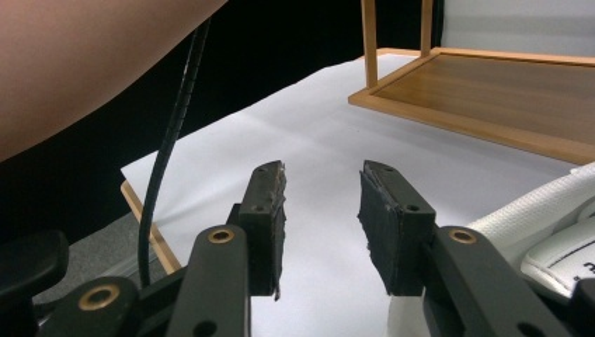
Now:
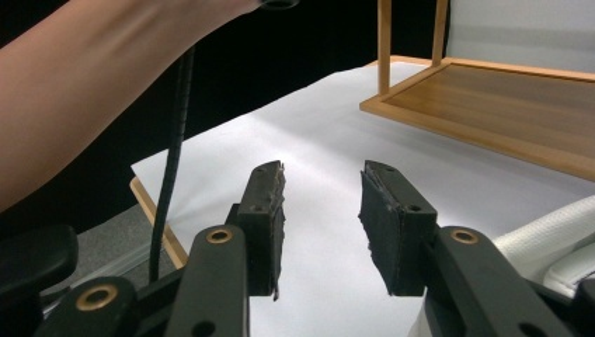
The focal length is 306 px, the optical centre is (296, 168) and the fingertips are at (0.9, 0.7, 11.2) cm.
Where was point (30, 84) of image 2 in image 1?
out of view
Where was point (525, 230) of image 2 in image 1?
[497, 215]
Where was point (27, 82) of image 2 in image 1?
out of view
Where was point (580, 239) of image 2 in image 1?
[556, 220]
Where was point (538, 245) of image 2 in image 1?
[510, 229]
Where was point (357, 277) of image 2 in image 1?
[356, 276]
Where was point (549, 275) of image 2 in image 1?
[526, 260]
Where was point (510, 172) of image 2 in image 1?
[497, 159]
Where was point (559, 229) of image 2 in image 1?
[529, 212]
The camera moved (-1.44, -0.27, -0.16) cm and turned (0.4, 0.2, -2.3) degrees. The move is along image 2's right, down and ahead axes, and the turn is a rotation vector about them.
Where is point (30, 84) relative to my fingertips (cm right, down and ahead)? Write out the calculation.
Match in image 1: out of view, so can't triangulate
Depth by eye ≈ 18.5 cm
Right of the camera ≈ -16.3 cm
Down from the camera ≈ -5.1 cm
Offset = (right, down, depth) − fingertips = (-16.3, -5.1, 18.5) − (0.9, 0.7, 11.2) = (-17.2, -5.8, 7.3) cm
Would closing now pinch that exact spot? no
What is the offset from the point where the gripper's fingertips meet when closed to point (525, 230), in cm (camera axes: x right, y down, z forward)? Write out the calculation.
Match in image 1: (497, 215)
Lens distortion: small
With the camera's turn undone = (497, 215) rotated by (-0.4, -0.2, 2.3) degrees = (494, 225)
Disparity in x = 494 − 525 = -31 px
Pixels from centre = 494 − 296 = 198 px
Depth = (focal length × move right − pixels from centre × move ahead) ÷ disparity = (306 × (-1.44) − 198 × (-0.16)) ÷ (-31) = (-440.64 − (-31.68)) ÷ (-31) = -408.96 ÷ (-31) = 13.2 cm
Right of the camera = (x − centre x) × depth ÷ focal length = (525 − 296) × 13.2 ÷ 306 = 9.9 cm
Down from the camera = (y − centre y) × depth ÷ focal length = (230 − 168) × 13.2 ÷ 306 = 2.7 cm
Offset = (right, down, depth) − fingertips = (9.9, 2.7, 13.2) − (0.9, 0.7, 11.2) = (9.0, 2.0, 2.0) cm
Would closing now pinch that exact spot? no
